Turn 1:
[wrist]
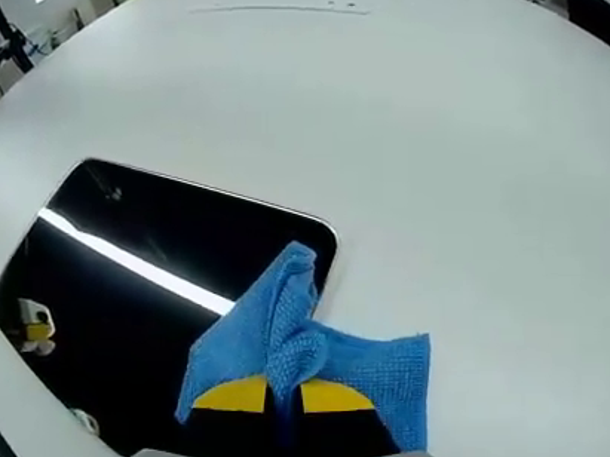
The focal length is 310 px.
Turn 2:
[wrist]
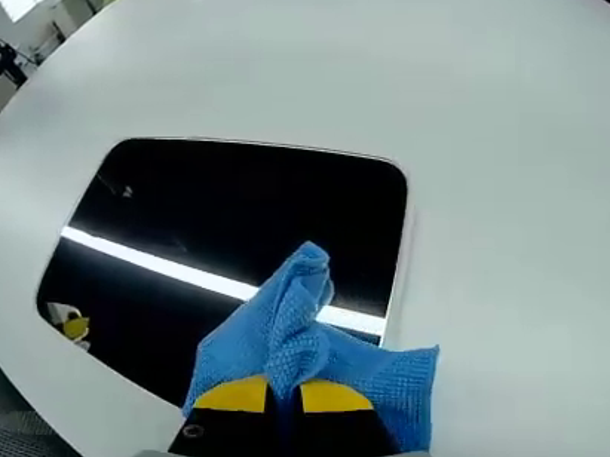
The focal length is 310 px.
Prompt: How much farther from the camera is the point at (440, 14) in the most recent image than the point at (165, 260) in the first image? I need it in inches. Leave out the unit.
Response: 4.6

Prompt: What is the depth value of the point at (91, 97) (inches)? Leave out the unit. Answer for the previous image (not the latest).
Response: 11.5

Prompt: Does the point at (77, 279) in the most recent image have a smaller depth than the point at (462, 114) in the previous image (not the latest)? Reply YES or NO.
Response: YES

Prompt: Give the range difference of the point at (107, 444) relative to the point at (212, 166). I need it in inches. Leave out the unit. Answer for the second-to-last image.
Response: -3.8

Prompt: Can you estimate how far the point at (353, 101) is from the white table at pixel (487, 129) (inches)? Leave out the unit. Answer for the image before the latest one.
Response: 4.5

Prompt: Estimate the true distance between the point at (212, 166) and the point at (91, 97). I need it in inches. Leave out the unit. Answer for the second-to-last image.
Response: 9.8

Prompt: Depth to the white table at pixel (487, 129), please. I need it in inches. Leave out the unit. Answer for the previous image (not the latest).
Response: 8.4

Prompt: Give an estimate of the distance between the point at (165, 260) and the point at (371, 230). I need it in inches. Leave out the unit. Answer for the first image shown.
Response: 4.5

